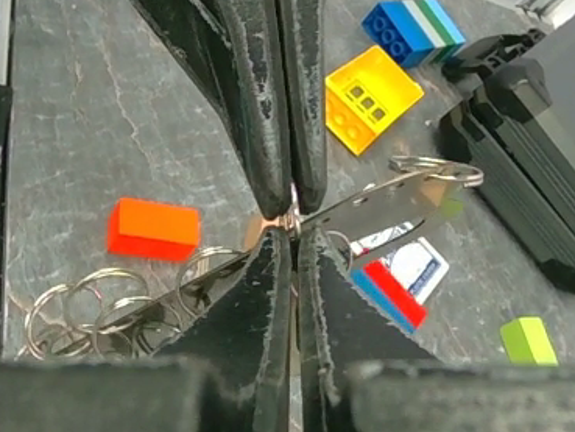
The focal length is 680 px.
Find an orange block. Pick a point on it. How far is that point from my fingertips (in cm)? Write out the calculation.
Where the fingertips would meet: pixel (296, 238), depth: about 15.0 cm
Orange block: pixel (153, 226), depth: about 40.6 cm
Ahead = object depth - fingertip depth = 40.6 - 15.0 = 25.6 cm
Right of the fingertips: about -8.9 cm
Down from the fingertips: about 2.2 cm
Distance = sqrt(ahead^2 + right^2 + down^2) = sqrt(25.6^2 + (-8.9)^2 + 2.2^2) = 27.2 cm
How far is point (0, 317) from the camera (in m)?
0.356
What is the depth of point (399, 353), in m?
0.079
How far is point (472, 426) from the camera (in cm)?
3.2
